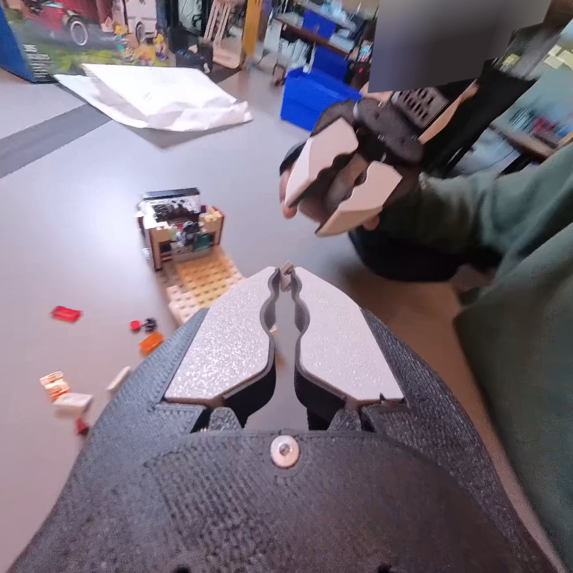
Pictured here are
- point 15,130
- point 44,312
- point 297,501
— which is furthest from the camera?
point 15,130

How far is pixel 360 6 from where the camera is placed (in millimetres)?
4357

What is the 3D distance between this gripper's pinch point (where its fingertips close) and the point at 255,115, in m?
0.562

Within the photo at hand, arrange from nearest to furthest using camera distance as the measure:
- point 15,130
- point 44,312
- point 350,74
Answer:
point 44,312 < point 15,130 < point 350,74

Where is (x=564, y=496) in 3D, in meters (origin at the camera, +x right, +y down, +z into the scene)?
(0.214, 0.161, 0.185)

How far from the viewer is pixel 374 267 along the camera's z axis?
0.329m

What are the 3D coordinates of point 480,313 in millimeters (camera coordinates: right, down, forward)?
(235, 33, 291)

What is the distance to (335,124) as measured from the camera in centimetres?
18.6

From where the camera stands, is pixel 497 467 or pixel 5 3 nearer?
pixel 497 467

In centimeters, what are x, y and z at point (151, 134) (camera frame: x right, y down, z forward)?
(-20.8, -23.5, 37.1)

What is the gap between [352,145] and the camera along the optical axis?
18.5 centimetres

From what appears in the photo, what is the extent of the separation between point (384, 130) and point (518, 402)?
27.7 centimetres

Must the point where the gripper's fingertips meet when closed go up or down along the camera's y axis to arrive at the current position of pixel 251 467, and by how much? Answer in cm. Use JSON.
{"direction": "down", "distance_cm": 4.5}

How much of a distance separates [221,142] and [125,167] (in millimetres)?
180

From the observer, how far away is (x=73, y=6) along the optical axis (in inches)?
13.69

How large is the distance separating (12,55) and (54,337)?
45.2cm

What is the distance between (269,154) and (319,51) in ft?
3.585

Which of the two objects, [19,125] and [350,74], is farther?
[350,74]

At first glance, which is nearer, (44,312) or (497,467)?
(44,312)

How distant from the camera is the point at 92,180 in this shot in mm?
274

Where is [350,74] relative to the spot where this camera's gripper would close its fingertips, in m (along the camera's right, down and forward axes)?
(0.300, -0.986, 0.983)

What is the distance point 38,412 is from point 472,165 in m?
4.846

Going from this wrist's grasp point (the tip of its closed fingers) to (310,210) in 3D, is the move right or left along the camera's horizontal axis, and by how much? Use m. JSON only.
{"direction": "right", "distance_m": 0.024}

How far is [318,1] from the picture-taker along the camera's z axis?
4289mm

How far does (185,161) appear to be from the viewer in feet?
1.166

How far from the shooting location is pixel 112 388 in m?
0.159
